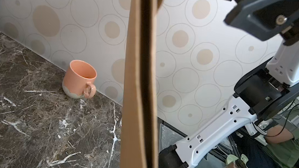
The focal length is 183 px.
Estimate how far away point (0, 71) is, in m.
0.52
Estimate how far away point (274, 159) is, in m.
1.46
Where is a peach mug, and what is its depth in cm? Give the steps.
Pixel: (80, 79)
Edges: (79, 98), (80, 60)
Span in pixels = √((80 − 79)² + (98 − 60)²) = 38 px
True span ≈ 11.8 cm
Distance from the camera = focal length × true span ÷ span in pixels = 183 × 11.8 ÷ 38 = 56.8 cm
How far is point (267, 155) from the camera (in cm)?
145.3
